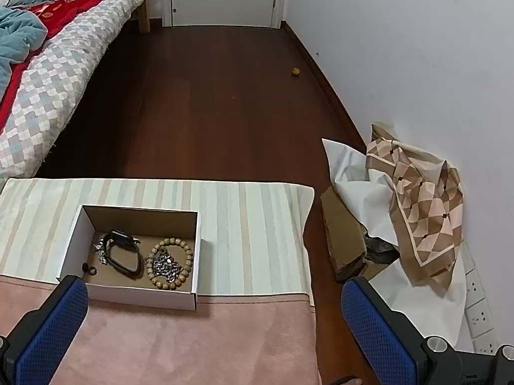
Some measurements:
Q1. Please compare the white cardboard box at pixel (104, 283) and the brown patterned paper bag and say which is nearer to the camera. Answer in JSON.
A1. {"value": "white cardboard box"}

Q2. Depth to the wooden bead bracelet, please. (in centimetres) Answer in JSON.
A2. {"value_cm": 43.1}

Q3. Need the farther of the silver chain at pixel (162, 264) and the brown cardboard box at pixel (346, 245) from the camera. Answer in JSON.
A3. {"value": "brown cardboard box"}

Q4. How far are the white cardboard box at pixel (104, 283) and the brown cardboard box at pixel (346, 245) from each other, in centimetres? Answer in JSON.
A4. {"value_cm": 66.8}

